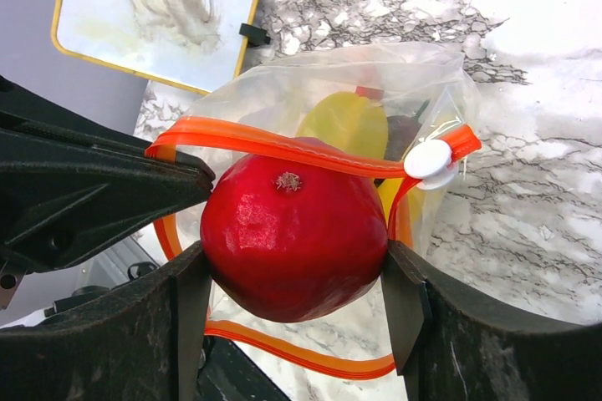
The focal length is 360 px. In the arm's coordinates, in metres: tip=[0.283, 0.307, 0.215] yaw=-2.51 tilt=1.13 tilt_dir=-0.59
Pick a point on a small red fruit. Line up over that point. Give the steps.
Small red fruit: pixel (294, 231)
Going straight down, the gripper lands at: (443, 249)
Offset right in the picture: about 0.022 m (as if seen from straight overhead; perspective puts the point's pixel left of the landing spot)
Offset up in the picture: about 0.005 m
Picture right, in the arm's axes = (cos(yaw), sin(yaw)) = (cos(-2.51), sin(-2.51)) = (-0.807, -0.590)
Picture up, in the arm's axes = (-sin(yaw), cos(yaw)) = (0.590, -0.807)
Move = offset right * picture right + offset up * picture up = 0.022 * (-0.807, -0.590) + 0.005 * (0.590, -0.807) = (-0.015, -0.017) m
Target = tip + move = (0.283, 0.307) + (-0.015, -0.017) = (0.268, 0.290) m
Distance to move = sqrt((-0.015)^2 + (-0.017)^2) = 0.023 m
Already lined up (within 0.02 m)? 0.023 >= 0.02, so no
